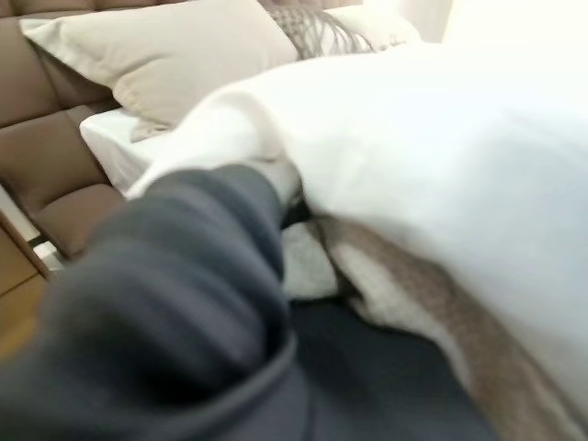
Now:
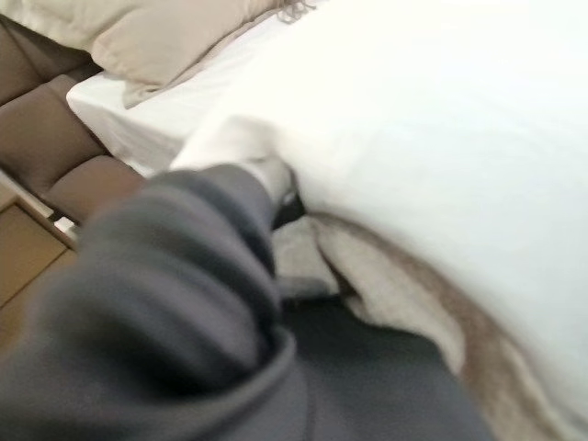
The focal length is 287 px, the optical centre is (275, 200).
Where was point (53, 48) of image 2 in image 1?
[79, 80]
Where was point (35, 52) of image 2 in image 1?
[61, 82]
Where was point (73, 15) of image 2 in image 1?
[104, 54]
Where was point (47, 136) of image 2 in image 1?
[52, 159]
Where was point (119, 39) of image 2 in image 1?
[142, 80]
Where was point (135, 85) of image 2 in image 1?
[146, 123]
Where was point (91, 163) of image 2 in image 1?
[89, 190]
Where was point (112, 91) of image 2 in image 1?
[124, 125]
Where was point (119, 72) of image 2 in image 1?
[135, 109]
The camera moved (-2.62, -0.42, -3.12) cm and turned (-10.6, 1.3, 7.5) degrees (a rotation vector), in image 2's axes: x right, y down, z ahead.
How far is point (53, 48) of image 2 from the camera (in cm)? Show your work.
Match in image 1: (79, 80)
Lens distortion: too large to triangulate
Depth by eye ≈ 70.0 cm
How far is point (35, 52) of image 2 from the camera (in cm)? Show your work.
Match in image 1: (61, 82)
Lens distortion: too large to triangulate
Depth by eye ≈ 69.1 cm
